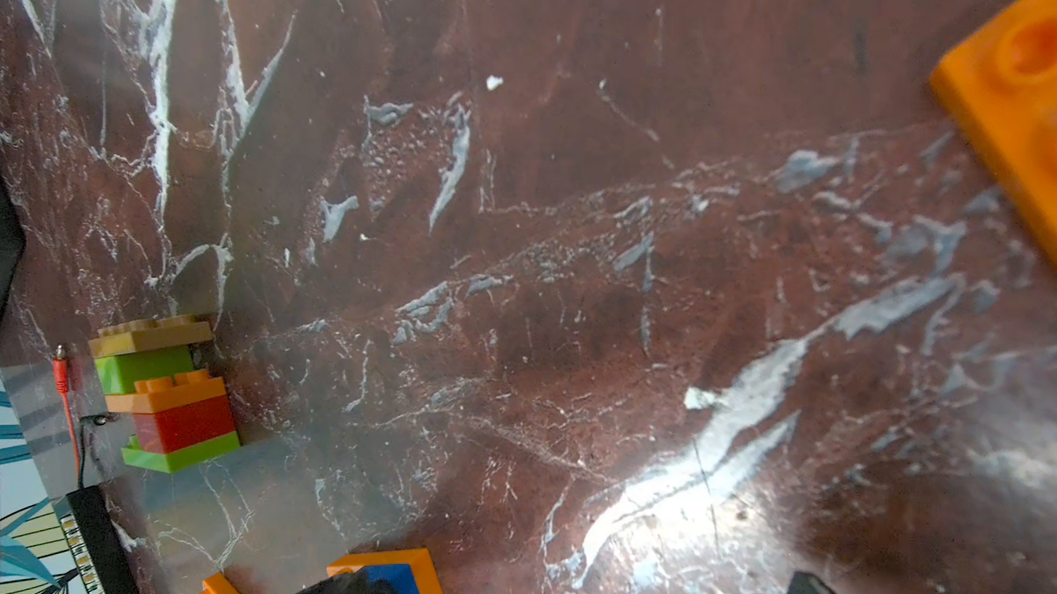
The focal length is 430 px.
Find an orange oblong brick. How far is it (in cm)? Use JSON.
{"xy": [159, 395], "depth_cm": 21.2}
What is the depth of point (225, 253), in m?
0.211
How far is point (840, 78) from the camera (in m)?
0.086
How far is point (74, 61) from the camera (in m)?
0.251
